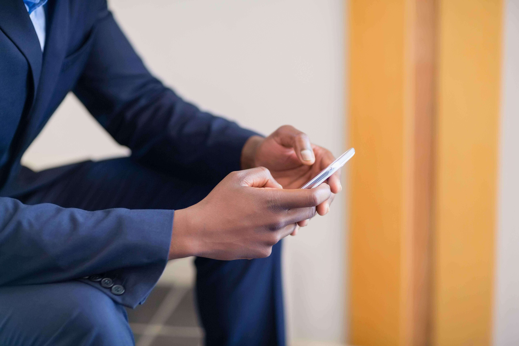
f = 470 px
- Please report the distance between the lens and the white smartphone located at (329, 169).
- The camera is 51.6 centimetres from the white smartphone located at (329, 169).
